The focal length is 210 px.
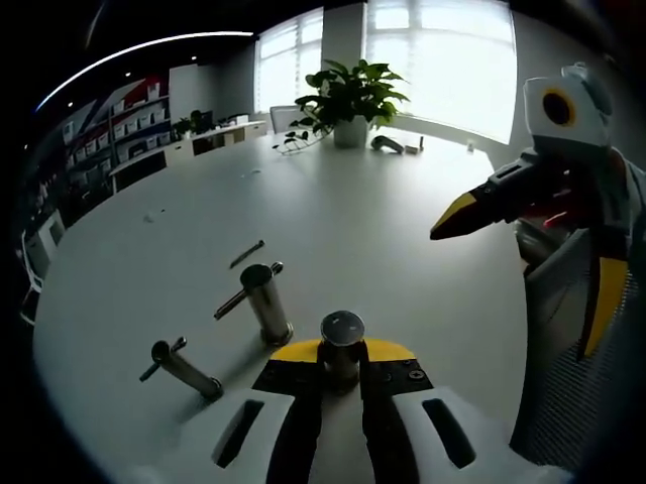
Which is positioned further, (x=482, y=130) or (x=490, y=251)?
(x=482, y=130)

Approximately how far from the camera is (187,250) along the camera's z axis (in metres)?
0.23

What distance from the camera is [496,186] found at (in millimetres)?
126

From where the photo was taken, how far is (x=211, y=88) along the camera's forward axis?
11.384ft

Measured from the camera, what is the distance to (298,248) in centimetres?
24.1

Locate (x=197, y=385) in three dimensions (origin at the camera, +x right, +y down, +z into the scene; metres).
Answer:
(-0.084, 0.086, 0.085)

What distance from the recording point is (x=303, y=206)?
327mm

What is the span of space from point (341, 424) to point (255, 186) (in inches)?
16.52

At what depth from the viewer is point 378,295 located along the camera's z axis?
18.7cm

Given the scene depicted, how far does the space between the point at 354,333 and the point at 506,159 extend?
2381 mm

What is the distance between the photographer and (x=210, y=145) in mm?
3036

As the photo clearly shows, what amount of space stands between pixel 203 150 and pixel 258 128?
1.18 metres

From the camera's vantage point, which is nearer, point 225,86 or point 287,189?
point 287,189

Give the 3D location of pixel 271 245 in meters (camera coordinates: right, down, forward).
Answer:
(-0.077, 0.001, 0.243)

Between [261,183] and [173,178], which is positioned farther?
[173,178]

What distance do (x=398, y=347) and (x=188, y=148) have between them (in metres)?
3.10

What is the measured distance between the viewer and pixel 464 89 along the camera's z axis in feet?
4.61

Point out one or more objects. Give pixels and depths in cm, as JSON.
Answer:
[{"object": "held pin", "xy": [342, 344], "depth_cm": 8.2}, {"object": "potted plant", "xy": [353, 85], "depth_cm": 60.7}]
